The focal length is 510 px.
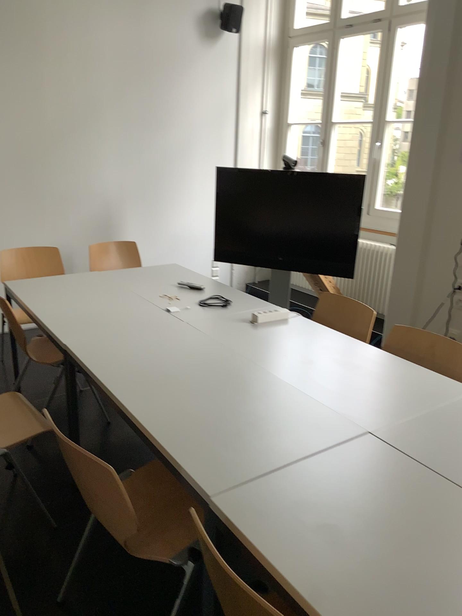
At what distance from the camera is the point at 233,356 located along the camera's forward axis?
7.12ft

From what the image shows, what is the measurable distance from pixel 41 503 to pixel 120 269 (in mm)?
1867

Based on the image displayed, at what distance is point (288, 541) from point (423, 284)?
288 cm

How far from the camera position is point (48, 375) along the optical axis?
125 inches

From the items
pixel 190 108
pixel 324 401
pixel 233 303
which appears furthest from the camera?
pixel 190 108

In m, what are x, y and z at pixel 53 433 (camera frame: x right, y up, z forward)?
(-0.67, -0.50, 1.93)

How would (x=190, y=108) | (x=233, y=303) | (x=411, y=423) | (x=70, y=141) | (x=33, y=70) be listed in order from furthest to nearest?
(x=190, y=108)
(x=70, y=141)
(x=33, y=70)
(x=233, y=303)
(x=411, y=423)

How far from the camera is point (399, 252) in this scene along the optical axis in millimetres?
3678

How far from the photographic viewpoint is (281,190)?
432cm

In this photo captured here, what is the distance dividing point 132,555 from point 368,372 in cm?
111

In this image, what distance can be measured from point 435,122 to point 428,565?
3.04 m

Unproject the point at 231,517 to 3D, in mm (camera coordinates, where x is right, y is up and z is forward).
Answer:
(2, -517, 1227)

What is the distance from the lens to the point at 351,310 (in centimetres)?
273

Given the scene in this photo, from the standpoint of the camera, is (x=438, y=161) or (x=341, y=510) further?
(x=438, y=161)

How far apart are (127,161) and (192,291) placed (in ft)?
6.68

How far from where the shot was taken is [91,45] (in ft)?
13.7

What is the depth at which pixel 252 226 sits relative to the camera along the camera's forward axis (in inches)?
177

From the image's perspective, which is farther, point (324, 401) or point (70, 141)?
point (70, 141)

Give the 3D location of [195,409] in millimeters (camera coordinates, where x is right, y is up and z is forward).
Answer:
(-118, -362, 1719)

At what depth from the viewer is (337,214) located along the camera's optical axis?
165 inches

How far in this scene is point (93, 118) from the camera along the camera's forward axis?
4.32 metres

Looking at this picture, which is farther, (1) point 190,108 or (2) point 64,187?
(1) point 190,108

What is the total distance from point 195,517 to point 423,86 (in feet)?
10.4
